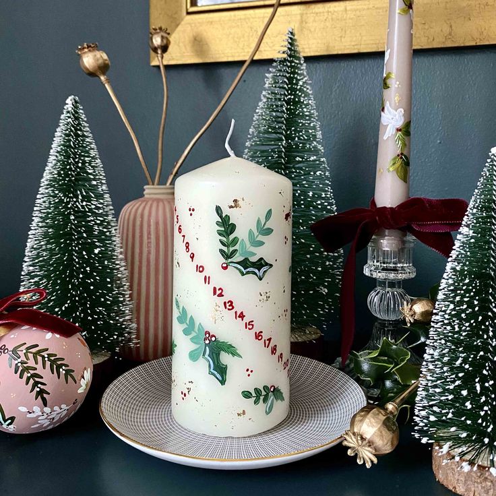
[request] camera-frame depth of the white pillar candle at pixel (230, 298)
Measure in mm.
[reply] 445mm
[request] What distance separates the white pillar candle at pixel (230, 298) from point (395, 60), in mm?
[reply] 196mm
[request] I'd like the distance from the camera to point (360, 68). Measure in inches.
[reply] 25.1in
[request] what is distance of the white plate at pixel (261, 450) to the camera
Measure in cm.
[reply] 43.3cm
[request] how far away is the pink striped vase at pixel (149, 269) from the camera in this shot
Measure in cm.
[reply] 58.2cm
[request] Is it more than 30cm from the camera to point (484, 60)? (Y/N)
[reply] Y
